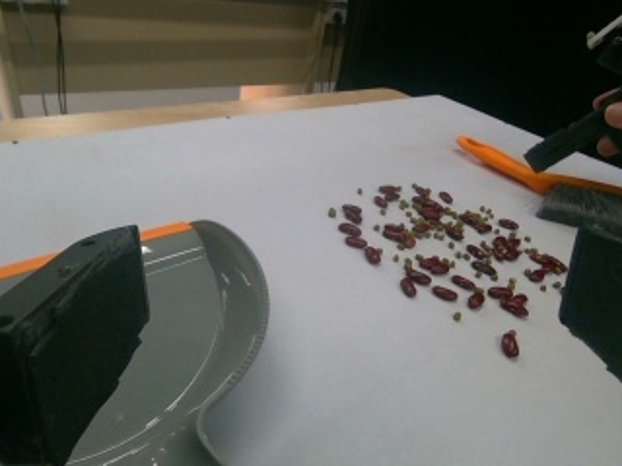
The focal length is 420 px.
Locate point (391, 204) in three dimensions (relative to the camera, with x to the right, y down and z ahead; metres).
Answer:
(0.068, -0.024, 0.357)

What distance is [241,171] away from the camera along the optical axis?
362mm

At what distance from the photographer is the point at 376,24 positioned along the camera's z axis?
138.0cm

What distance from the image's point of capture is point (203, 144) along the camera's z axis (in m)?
0.394

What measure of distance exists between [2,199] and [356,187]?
26.2 cm

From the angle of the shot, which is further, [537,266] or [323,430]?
[537,266]

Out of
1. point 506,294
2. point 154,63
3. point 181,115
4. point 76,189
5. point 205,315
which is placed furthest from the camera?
point 154,63

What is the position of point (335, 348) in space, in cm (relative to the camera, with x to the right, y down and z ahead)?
(1.2, 5.9, 21.6)

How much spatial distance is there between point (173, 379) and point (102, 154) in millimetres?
240

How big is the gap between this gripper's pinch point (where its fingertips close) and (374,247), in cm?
19.1

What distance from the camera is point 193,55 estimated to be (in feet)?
4.973

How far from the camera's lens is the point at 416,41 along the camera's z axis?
120.2cm

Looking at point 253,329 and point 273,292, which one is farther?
point 273,292

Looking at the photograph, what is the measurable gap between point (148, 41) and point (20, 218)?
4.468 feet

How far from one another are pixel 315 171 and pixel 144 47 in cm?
130.4

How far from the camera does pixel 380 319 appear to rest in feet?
0.784

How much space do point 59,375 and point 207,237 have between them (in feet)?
0.646

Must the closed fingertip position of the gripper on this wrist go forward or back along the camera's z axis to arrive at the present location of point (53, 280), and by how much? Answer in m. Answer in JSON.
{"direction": "back", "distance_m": 0.046}

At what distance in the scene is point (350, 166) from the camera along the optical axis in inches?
16.09

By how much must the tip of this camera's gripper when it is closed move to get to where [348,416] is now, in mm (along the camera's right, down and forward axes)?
(7, 79, 74)

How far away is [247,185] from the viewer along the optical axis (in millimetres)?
344

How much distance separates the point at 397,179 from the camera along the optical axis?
40.0cm

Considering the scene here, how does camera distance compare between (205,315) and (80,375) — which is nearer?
(80,375)

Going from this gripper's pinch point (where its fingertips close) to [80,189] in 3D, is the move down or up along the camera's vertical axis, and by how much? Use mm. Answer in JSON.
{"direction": "up", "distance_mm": 33}

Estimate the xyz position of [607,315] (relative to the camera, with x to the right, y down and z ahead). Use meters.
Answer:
(0.057, 0.016, 0.081)

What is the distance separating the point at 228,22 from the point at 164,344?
1.576 m

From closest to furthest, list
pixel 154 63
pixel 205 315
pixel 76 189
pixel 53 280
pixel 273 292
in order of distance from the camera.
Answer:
pixel 53 280 → pixel 205 315 → pixel 273 292 → pixel 76 189 → pixel 154 63
